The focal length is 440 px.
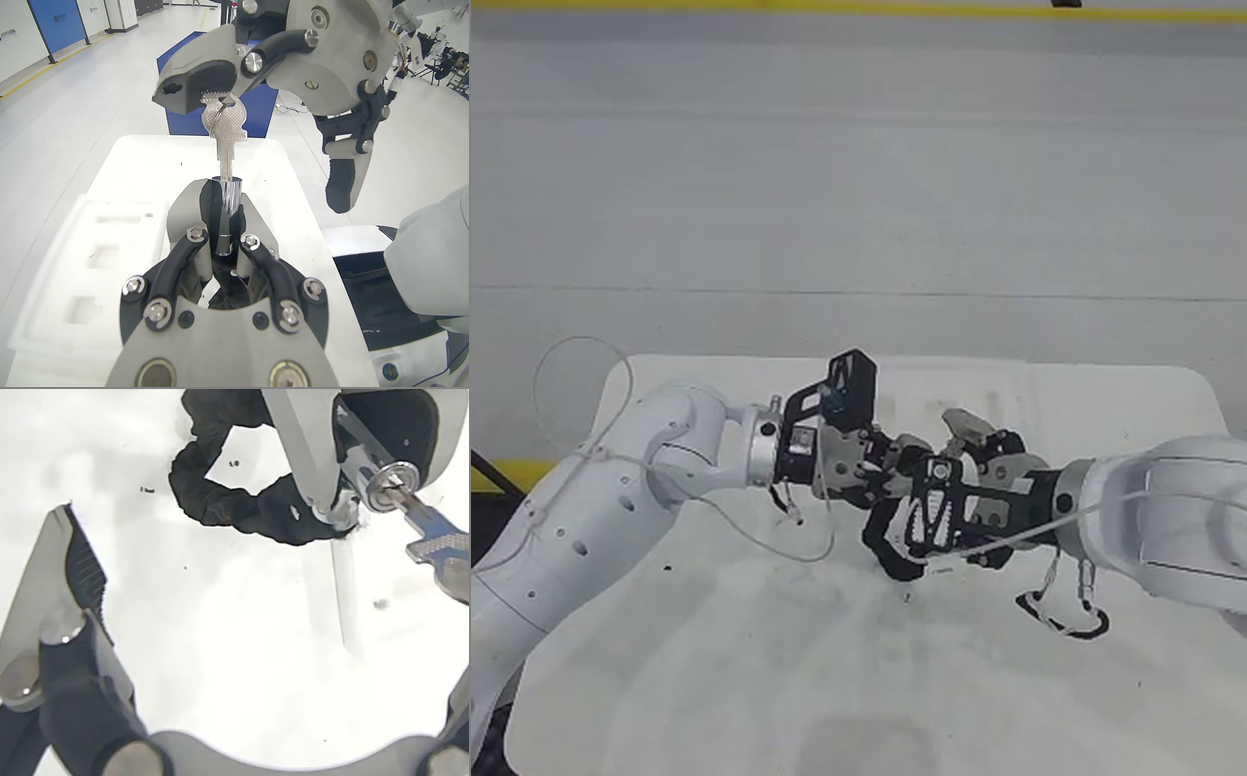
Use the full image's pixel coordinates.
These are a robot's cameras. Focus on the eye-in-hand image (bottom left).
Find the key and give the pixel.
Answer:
(452,554)

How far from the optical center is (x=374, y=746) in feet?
1.67

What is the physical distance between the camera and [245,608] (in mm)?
440

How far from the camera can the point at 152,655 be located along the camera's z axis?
43.2 cm

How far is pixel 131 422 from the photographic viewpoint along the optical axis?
37.9 cm

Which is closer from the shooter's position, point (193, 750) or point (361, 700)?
point (193, 750)

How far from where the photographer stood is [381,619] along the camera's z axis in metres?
0.44

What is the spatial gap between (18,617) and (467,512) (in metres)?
0.45

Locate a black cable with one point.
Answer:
(225, 501)

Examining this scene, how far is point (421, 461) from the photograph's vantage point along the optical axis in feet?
0.41

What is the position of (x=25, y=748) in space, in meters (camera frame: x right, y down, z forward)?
(-0.037, 0.029, 0.093)

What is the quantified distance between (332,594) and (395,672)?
0.12m

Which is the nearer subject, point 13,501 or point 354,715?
point 13,501

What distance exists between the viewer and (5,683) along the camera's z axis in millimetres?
93

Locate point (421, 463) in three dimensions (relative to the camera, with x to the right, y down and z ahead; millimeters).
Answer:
(58, -36, 126)

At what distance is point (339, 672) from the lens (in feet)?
1.58

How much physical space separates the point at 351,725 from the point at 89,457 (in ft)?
1.25

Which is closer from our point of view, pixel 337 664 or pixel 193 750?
pixel 193 750

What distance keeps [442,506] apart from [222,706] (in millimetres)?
301
